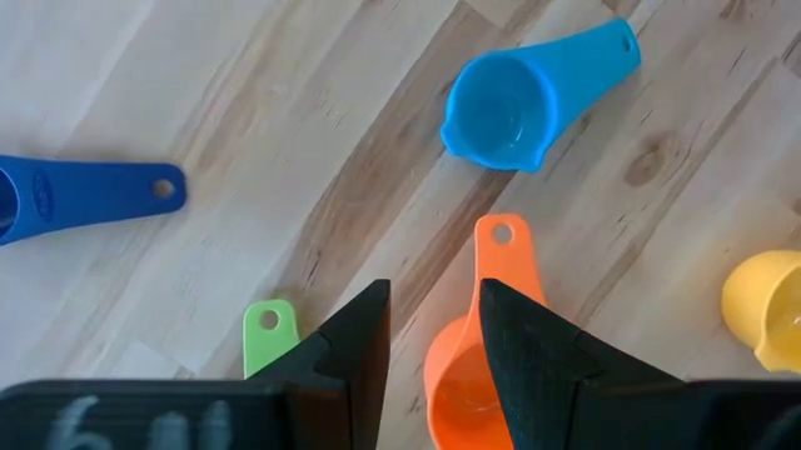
Sorting by position in the frame with the lowest in the image listed first, which of the orange handle at <503, 255> or the green handle at <270, 331> comes first?
A. the green handle
B. the orange handle
A
Is nudging the blue-violet handle at <93, 194> to the left in the camera frame the way to close the gap between it and the gripper?
A. yes
B. no
B
After mirroring the image top-to-bottom, on which side of the gripper, right or left, would the green handle at <270, 331> sit?
A. right
B. left
B
If things can only be pushed leftward in the camera's view, which of the blue-violet handle at <93, 194> or the orange handle at <503, 255> should be pushed to widen the gap between them?
A. the orange handle
B. the blue-violet handle
B
Exchanging the green handle at <270, 331> with the orange handle at <503, 255>, does the green handle at <270, 331> travel toward the image's left or right side?
A. left
B. right
B
